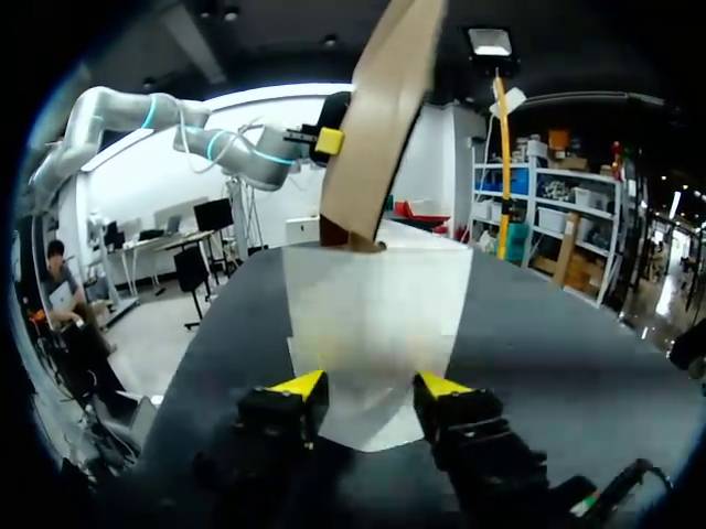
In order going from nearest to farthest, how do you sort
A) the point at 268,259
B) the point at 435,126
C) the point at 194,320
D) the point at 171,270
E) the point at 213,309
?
1. the point at 213,309
2. the point at 268,259
3. the point at 194,320
4. the point at 171,270
5. the point at 435,126

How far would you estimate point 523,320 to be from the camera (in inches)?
11.44

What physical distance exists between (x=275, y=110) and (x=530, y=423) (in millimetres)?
3598

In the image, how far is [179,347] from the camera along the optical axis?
126.8 centimetres

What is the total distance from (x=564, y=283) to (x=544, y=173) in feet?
4.18

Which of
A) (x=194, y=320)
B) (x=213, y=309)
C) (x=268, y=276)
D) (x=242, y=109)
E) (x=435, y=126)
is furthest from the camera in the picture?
(x=435, y=126)

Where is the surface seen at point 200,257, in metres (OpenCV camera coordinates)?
(-1.997, -0.302, 2.195)

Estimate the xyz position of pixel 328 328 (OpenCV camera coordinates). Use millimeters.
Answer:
(-18, 20, 99)

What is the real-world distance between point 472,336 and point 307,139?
1.065ft

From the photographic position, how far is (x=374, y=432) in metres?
0.12

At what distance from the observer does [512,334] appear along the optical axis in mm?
259

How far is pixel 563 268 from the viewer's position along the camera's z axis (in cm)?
168.1

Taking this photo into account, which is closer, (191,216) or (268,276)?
(268,276)

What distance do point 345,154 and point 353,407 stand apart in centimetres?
17.5

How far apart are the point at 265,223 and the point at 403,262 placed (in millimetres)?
3145

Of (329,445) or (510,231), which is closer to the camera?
(329,445)

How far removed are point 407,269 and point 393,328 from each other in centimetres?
2.6

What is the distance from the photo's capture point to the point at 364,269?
0.09 meters

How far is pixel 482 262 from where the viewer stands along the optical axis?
56.3 cm

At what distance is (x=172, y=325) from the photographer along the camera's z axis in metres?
1.53

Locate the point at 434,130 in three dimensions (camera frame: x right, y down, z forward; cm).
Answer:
(104.4, -244.8, 302.7)

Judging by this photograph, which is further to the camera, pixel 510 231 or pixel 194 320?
pixel 510 231

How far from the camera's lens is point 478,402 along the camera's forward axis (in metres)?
0.07
